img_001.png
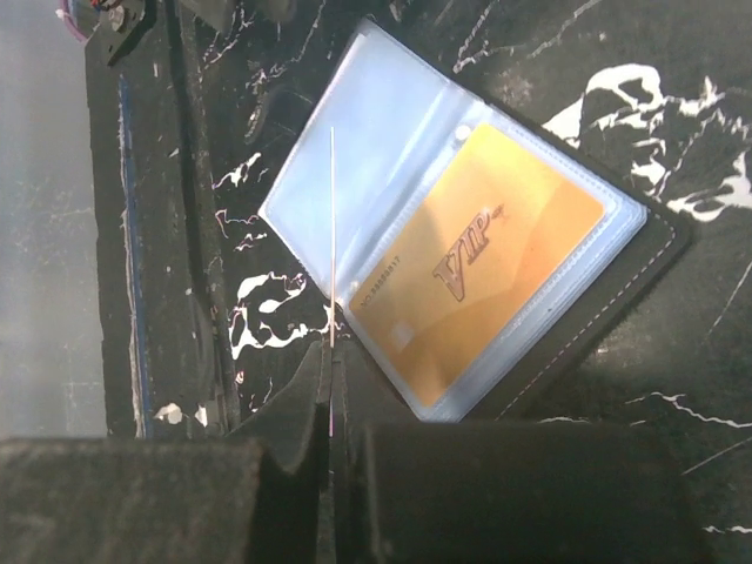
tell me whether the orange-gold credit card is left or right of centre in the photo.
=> right
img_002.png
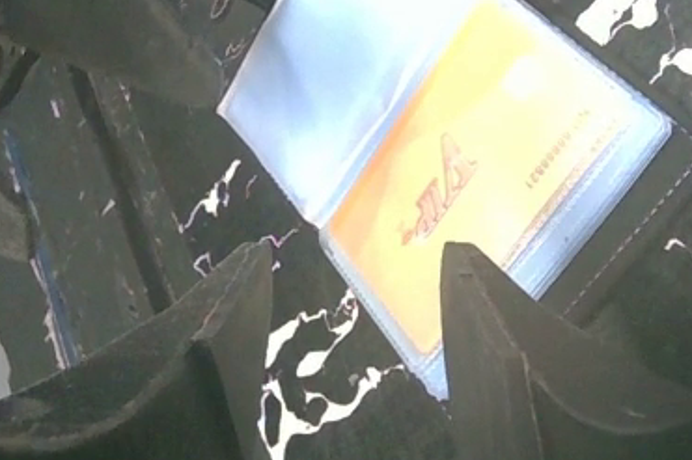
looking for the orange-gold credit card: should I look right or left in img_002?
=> right
